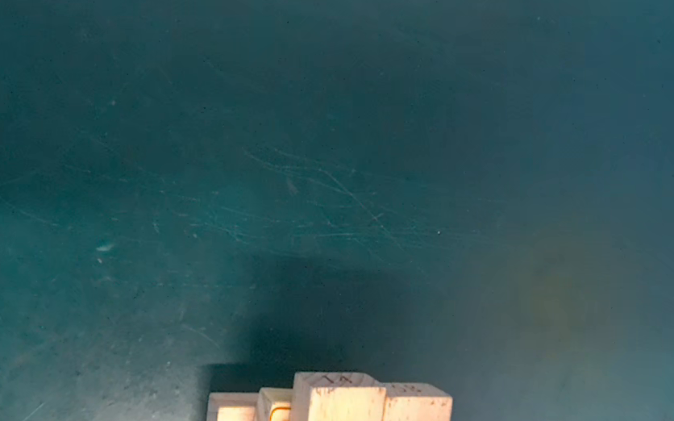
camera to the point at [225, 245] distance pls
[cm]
roughly 17.7 cm
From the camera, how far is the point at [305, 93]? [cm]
roughly 18.7 cm
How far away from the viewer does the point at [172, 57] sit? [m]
roughly 0.168 m
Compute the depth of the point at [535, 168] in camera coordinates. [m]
roughly 0.231 m
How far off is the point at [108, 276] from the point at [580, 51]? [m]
roughly 0.199 m
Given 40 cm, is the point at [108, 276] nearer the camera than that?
yes
